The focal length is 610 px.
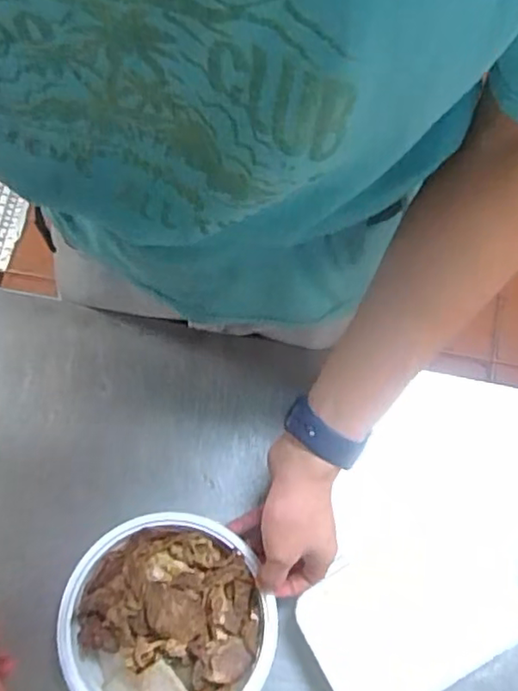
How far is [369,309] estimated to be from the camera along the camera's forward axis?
41.2cm

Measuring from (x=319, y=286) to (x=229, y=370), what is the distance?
0.564 feet

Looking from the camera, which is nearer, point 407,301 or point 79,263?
point 407,301

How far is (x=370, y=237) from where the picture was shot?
1.417 feet

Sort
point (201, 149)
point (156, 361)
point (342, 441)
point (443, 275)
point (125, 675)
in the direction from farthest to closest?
point (156, 361), point (125, 675), point (342, 441), point (443, 275), point (201, 149)

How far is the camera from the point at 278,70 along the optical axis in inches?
10.07

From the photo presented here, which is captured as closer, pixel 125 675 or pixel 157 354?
pixel 125 675

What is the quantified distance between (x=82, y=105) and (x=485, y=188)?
223mm

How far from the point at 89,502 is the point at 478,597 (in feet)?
1.162

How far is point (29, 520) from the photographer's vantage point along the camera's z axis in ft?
1.840

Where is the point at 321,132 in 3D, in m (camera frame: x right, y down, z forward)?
(0.027, -0.092, 0.273)

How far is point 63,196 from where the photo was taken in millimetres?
393

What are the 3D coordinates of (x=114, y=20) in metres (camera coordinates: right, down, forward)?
(-0.060, -0.135, 0.266)

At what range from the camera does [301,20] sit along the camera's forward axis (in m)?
0.233

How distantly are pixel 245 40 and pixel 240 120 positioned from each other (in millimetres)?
40

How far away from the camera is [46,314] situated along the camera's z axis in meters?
0.637

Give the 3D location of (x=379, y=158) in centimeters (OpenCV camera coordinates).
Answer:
(6.1, -9.3, 31.2)

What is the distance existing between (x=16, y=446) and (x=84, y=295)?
15.7 cm

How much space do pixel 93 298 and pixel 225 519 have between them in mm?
245

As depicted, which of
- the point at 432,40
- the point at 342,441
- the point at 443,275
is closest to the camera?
the point at 432,40

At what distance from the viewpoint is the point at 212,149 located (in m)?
0.310

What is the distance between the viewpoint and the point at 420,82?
0.262 metres

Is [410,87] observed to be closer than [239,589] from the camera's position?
Yes
